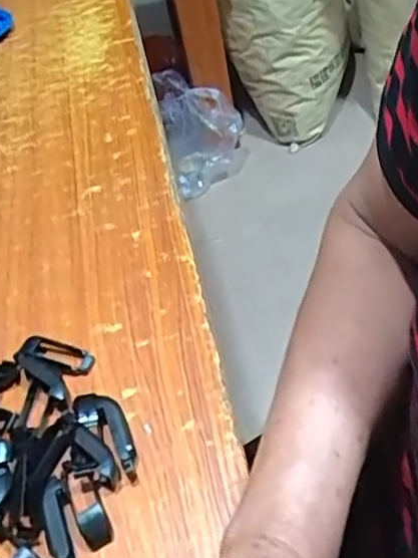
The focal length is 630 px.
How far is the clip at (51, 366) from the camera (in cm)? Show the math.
Edges: (15, 353), (68, 397)
Physical size ≈ 4.7 cm
Apparent size = √((68 - 15)² + (397 - 353)²) = 69 px
Depth = focal length × physical size / apparent size = 630 × 4.7 / 69 = 42.9 cm
